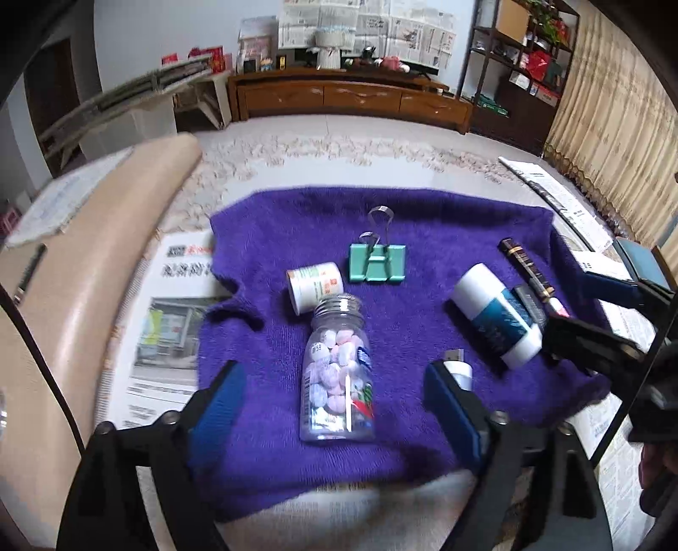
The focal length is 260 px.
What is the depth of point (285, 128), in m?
1.406
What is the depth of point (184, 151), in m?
0.279
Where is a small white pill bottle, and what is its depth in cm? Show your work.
Location: (316, 286)
Edges: (289, 293), (342, 282)
Span in pixels = √((342 - 289)² + (293 - 282)²) = 54 px
True span ≈ 3.3 cm
Depth = focal length · true span / span in pixels = 260 · 3.3 / 54 = 15.9 cm
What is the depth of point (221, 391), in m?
0.084
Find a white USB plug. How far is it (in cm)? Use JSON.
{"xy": [460, 369], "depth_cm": 13.6}
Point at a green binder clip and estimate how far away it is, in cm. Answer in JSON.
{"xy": [377, 263], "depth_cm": 18.9}
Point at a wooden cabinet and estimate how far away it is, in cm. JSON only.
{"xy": [348, 93], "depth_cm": 142.5}
